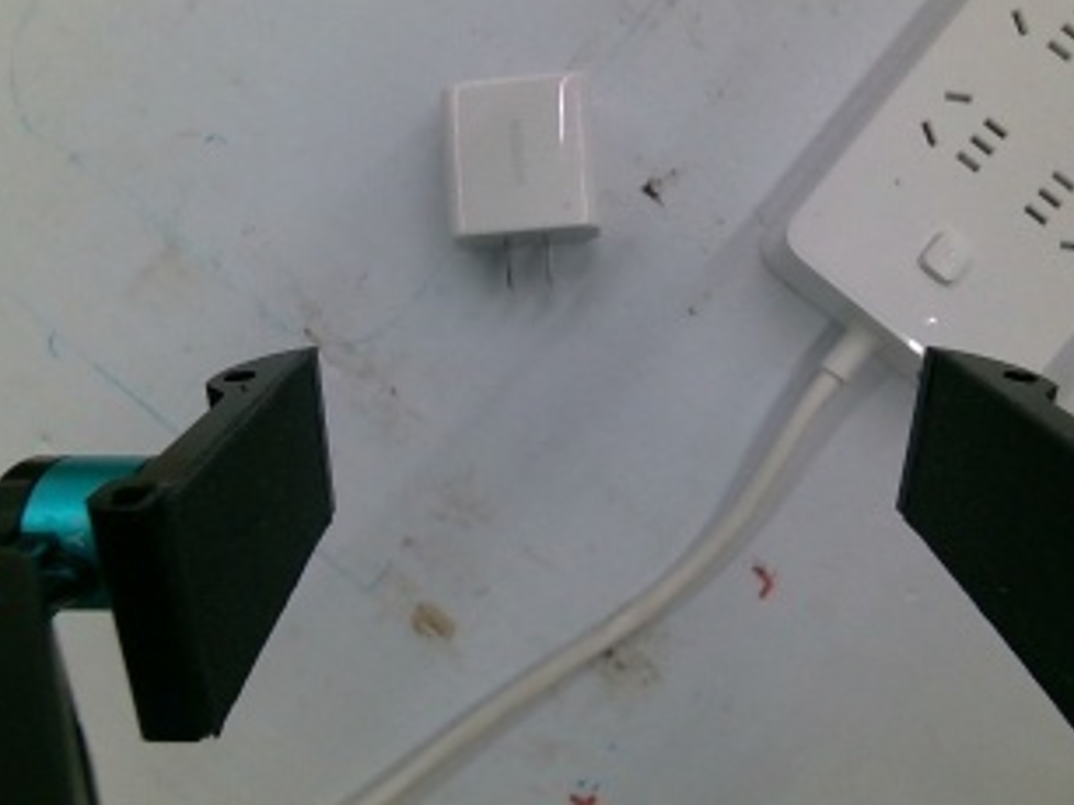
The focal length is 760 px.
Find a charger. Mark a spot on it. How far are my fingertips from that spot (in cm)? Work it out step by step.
Where the fingertips would meet: pixel (614, 435), depth ≈ 11.4 cm
Charger: pixel (519, 159), depth ≈ 23.1 cm
Ahead = object depth - fingertip depth = 23.1 - 11.4 = 11.7 cm
Right of the fingertips ≈ -1.9 cm
Down from the fingertips ≈ -7.6 cm
Distance = √(ahead² + right² + down²) = √(11.7² + (-1.9)² + (-7.6)²) = 14.1 cm
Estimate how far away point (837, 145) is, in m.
0.254
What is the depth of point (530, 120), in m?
0.231
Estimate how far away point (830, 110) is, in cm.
25.5
